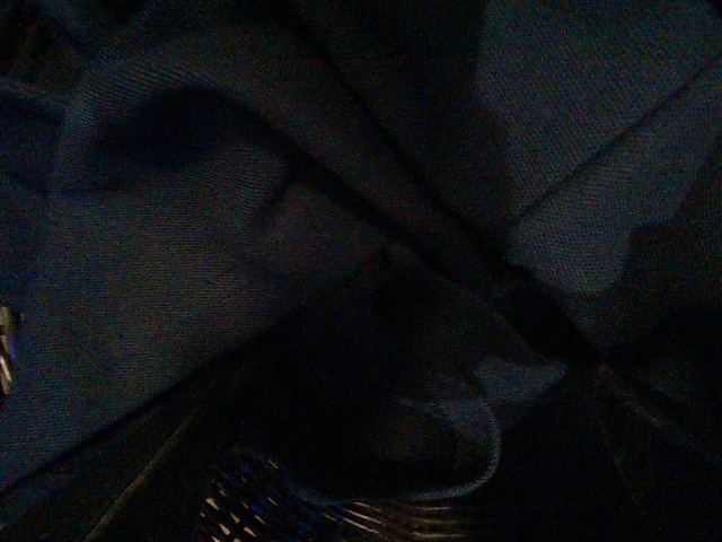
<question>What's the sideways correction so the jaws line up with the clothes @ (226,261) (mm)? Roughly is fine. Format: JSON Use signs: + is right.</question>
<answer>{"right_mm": -36}</answer>
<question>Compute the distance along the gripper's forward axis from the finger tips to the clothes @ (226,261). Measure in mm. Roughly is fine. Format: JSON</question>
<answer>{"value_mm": 6}</answer>
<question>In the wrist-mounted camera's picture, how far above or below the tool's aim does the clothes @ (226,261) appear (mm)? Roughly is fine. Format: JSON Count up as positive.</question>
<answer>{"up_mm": 26}</answer>
